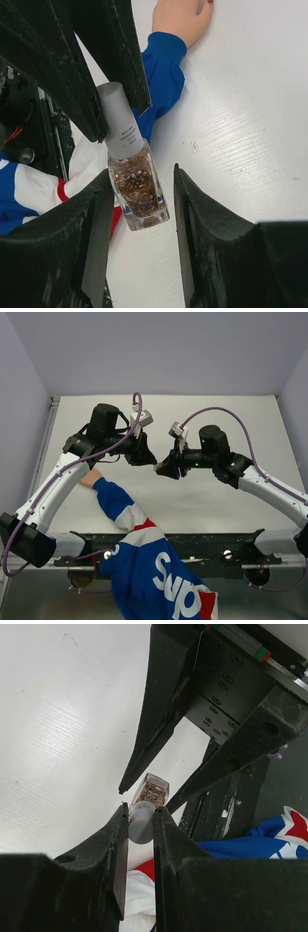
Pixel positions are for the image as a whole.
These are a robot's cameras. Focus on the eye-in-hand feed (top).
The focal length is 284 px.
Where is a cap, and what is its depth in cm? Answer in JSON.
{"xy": [116, 117], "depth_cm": 11.0}
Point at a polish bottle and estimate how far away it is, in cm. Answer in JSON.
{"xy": [136, 186], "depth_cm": 12.2}
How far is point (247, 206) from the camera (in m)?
0.34
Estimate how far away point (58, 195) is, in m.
0.35
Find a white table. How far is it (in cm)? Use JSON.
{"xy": [283, 70], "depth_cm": 37.8}
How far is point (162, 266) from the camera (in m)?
0.34
